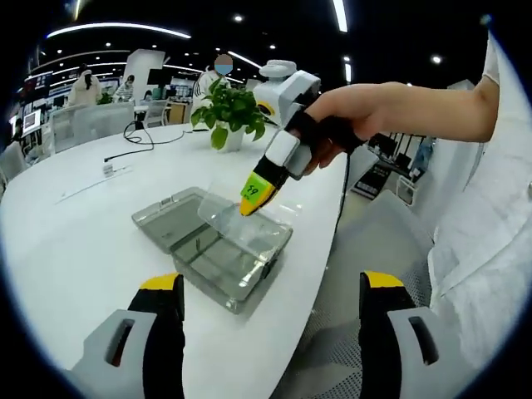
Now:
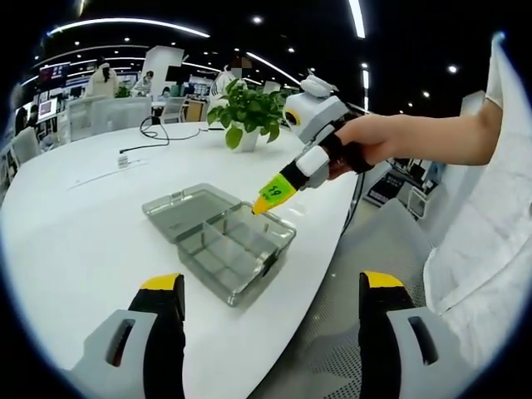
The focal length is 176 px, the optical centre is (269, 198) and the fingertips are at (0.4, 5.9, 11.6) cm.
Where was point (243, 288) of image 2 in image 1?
[246, 296]
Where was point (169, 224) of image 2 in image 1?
[162, 233]
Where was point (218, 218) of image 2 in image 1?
[211, 222]
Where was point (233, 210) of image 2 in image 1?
[226, 213]
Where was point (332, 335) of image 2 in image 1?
[333, 327]
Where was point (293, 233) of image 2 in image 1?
[289, 232]
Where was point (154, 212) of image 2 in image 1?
[144, 221]
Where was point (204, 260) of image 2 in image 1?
[201, 268]
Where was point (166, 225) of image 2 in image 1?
[159, 235]
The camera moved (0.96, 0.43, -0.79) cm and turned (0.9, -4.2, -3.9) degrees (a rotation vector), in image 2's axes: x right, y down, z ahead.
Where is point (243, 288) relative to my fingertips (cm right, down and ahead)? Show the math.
In image 1: (246, 296)
Lens distortion: too large to triangulate
Estimated depth ~ 17.8 cm
Right of the camera ~ -3.0 cm
Down from the camera ~ 10.2 cm
From the fingertips = (right, down, depth) - fingertips = (-3.0, 10.2, 17.8) - (0.4, 5.9, 11.6) = (-3.4, 4.3, 6.2) cm
Is that point where the fingertips would close? no
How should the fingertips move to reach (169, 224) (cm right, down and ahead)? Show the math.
In image 1: (162, 233)
Lens distortion: too large to triangulate
Estimated depth ~ 25.1 cm
Right of the camera ~ -16.3 cm
Down from the camera ~ 4.2 cm
From the fingertips = (right, down, depth) - fingertips = (-16.3, 4.2, 25.1) - (0.4, 5.9, 11.6) = (-16.7, -1.7, 13.5) cm
Is that point where the fingertips would close? no
